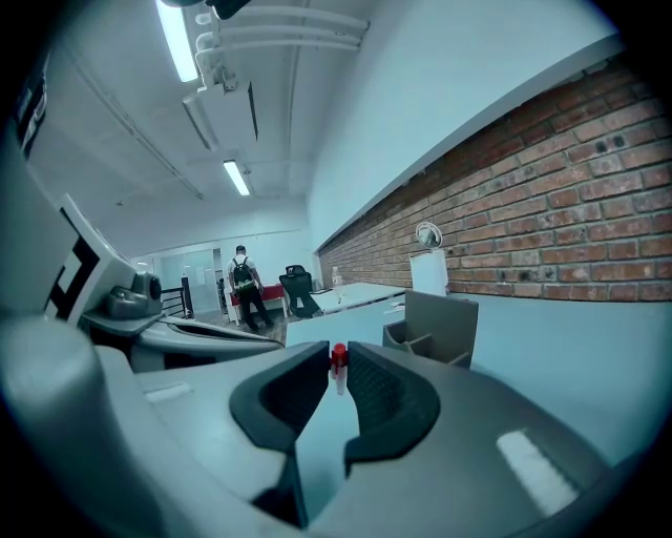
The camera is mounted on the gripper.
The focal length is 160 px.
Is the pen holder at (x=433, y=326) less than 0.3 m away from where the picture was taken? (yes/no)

Yes.

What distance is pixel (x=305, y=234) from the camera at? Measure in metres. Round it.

3.98 m.

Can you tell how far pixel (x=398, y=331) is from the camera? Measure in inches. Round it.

11 in.

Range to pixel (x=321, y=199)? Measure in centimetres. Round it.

241 cm.

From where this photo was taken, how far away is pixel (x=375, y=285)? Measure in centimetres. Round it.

140 cm.

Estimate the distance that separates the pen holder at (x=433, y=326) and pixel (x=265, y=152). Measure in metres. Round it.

3.28 m.

